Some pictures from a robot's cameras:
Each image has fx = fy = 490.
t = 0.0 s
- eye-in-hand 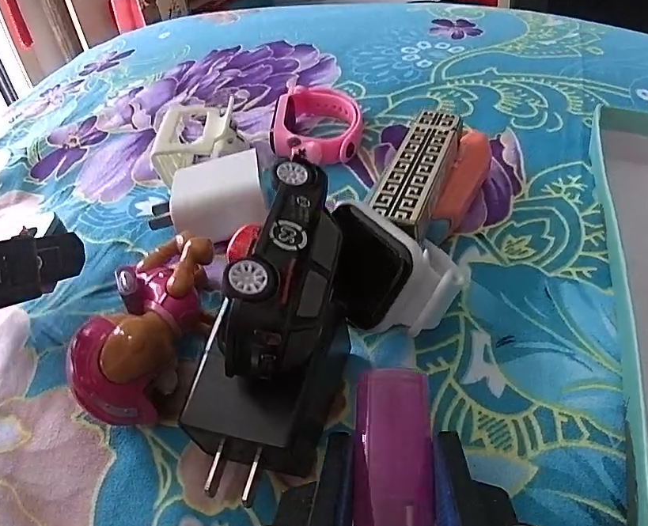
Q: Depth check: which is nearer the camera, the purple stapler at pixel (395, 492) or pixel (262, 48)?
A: purple stapler at pixel (395, 492)
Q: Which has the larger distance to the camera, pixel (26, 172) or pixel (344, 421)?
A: pixel (26, 172)
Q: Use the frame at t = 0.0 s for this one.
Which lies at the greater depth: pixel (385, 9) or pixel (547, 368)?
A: pixel (385, 9)
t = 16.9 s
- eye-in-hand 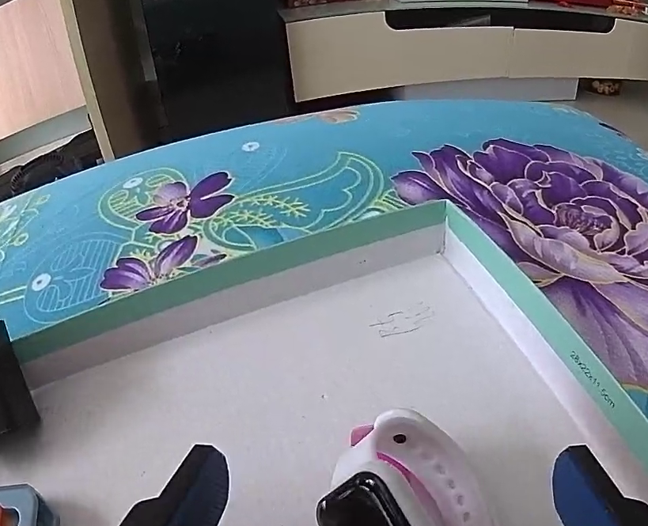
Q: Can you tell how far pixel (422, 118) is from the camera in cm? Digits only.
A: 36.1
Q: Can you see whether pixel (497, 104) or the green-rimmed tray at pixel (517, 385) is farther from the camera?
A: pixel (497, 104)
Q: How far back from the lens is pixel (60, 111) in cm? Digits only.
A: 126.0
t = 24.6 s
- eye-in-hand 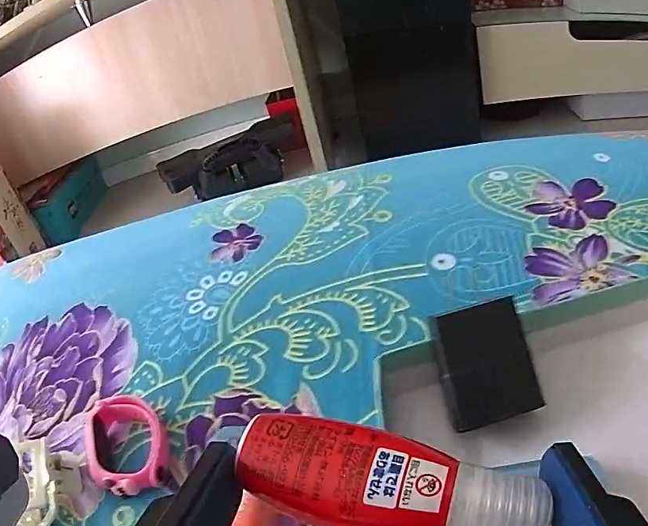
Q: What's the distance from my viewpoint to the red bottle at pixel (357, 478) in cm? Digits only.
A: 9.8
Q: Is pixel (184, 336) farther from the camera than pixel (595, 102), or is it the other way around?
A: pixel (595, 102)
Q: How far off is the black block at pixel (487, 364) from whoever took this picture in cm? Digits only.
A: 18.9
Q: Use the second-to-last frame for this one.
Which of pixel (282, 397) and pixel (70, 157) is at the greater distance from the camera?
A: pixel (70, 157)
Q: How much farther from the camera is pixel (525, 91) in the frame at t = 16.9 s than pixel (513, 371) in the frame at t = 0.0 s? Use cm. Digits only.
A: 126.7
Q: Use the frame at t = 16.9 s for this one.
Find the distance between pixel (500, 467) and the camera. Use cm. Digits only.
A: 15.1
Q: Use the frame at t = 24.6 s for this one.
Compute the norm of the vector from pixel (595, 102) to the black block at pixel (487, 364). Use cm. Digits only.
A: 140.8
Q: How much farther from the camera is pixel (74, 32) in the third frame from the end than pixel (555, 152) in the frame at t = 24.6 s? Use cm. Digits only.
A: 92.3
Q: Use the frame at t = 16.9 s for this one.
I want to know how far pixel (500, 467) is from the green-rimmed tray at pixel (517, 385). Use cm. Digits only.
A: 3.8
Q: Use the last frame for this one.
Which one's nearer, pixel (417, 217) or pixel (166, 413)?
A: pixel (166, 413)
